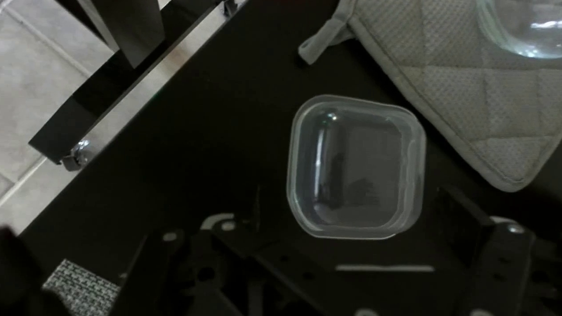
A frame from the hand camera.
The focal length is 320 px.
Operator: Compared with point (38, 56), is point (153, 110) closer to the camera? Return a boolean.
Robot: true
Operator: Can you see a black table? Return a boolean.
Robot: true
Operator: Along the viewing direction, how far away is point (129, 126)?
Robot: 181 mm
